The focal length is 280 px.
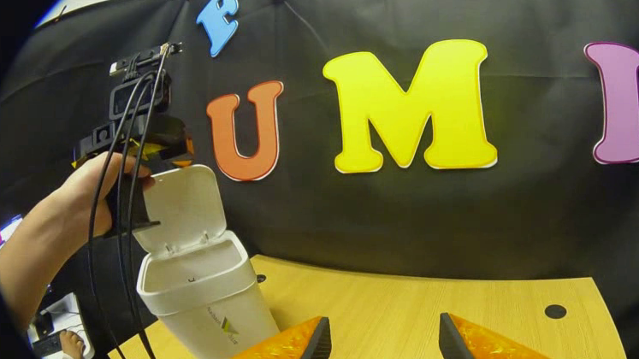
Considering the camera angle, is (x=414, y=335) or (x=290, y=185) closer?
(x=414, y=335)

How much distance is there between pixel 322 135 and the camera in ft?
2.09

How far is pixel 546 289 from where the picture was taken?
447 millimetres

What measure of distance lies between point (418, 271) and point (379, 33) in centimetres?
66.5

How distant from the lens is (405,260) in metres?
0.63

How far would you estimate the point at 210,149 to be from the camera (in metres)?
0.85

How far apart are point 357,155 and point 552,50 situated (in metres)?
0.51

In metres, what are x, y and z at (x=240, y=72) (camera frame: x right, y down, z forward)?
(-0.247, -0.355, 0.730)

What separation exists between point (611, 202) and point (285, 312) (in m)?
0.85

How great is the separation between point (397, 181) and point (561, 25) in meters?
0.56

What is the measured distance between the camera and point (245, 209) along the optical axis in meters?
0.83

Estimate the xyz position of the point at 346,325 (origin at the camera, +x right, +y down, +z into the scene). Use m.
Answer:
(0.044, 0.382, 0.552)

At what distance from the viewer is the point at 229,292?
36.3cm

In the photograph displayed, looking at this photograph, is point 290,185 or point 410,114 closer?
point 410,114

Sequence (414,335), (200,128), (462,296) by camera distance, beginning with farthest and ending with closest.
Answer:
(200,128) → (462,296) → (414,335)

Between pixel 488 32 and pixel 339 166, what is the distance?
47.5cm

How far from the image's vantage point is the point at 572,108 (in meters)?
0.33

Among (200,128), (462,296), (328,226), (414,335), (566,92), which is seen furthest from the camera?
(200,128)

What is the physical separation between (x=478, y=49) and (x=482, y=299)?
643 millimetres

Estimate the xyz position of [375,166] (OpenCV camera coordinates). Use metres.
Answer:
(0.122, -0.033, 0.586)

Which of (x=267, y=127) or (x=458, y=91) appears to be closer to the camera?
(x=458, y=91)

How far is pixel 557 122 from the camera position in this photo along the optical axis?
0.36 metres

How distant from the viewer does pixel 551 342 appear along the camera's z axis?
294mm
